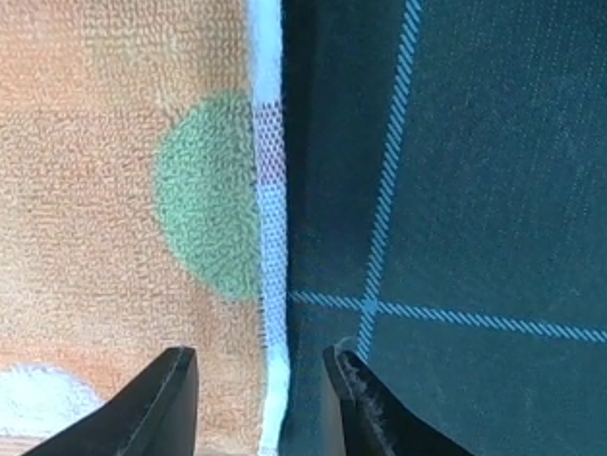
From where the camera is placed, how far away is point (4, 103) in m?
0.167

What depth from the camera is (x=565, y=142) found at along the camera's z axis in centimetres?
15.8

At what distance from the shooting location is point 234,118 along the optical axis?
0.525ft

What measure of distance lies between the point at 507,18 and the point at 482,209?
4.0 cm

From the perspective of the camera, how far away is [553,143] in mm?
158

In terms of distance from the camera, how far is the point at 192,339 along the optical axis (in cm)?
18.5

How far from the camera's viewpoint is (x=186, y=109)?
16.1 centimetres

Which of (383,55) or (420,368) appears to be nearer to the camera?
(383,55)

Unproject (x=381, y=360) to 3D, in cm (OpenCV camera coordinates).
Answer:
(1.9, 3.2, 18.5)

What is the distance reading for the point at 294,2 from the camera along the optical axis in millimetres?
153

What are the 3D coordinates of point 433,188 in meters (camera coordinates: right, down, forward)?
(0.028, -0.008, 0.165)

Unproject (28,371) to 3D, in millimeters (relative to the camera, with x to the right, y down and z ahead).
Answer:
(-74, 38, 197)

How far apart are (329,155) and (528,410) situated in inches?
3.19

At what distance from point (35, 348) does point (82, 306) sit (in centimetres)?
2.0

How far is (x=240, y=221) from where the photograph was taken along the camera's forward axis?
169 millimetres

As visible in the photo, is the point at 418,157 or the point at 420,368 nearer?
the point at 418,157

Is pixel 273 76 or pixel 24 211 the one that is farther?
pixel 24 211

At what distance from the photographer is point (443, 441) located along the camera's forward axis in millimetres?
96

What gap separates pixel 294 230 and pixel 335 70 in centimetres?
3.8

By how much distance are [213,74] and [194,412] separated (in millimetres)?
68

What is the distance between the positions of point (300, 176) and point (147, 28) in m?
0.045
